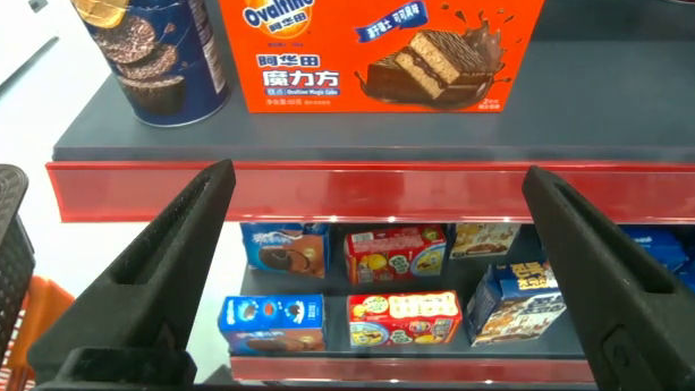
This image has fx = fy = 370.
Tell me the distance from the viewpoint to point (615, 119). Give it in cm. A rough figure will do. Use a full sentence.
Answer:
Point (615, 119) appears at a camera distance of 24 cm.
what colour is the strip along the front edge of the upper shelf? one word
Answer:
Red
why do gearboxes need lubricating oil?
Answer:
It cuts friction and wear between the gear teeth and helps carry heat away.
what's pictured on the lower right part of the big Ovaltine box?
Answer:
Chocolate-coated layered cake pieces with a chocolate splash
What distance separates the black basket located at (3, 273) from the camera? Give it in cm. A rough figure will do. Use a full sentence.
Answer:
The black basket located at (3, 273) lies at roughly 26 cm from the camera.
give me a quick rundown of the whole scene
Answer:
A gripper with two dark fingers is facing a shelf unit stocked with packaged snacks. A large Ovaltine box and a dark blue can are on the upper shelf, with rows of smaller boxes below. Part of a dark mesh-like item and something orange show at the left edge.
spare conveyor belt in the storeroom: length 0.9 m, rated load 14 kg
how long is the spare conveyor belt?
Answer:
0.9 m
